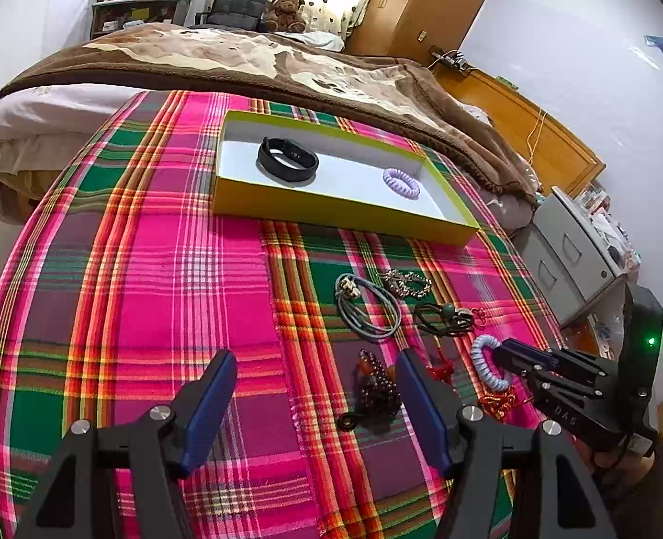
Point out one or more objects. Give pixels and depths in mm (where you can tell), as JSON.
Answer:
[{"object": "lilac coil hair tie", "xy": [402, 182]}, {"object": "black wristband", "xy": [288, 159]}, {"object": "dark bead bracelet", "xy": [375, 387]}, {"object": "yellow-green tray", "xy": [333, 213], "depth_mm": 238}, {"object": "metal chain bracelet", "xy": [406, 282]}, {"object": "flower", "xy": [364, 308], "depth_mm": 208}]

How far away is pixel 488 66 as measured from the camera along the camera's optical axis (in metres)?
1.411

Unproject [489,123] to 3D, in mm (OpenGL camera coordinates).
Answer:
(877, 802, -1307)

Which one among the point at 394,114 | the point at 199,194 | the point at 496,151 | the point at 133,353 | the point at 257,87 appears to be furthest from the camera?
the point at 496,151

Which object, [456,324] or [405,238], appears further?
[405,238]

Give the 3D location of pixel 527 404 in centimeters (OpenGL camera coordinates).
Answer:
(18.3, -12.1, -20.6)

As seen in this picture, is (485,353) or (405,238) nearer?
(485,353)

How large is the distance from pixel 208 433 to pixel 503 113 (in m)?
1.855

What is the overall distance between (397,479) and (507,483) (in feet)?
0.347

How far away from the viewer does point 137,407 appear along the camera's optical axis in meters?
0.109

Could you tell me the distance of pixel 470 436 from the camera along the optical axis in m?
0.065

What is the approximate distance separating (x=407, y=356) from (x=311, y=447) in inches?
2.91

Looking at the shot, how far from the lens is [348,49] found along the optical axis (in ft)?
6.754

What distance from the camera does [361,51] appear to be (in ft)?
6.136

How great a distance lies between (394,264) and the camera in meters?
0.254

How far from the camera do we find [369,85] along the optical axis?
113.6cm

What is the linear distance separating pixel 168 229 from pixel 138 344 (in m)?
0.089

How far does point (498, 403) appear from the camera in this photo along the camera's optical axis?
183 mm
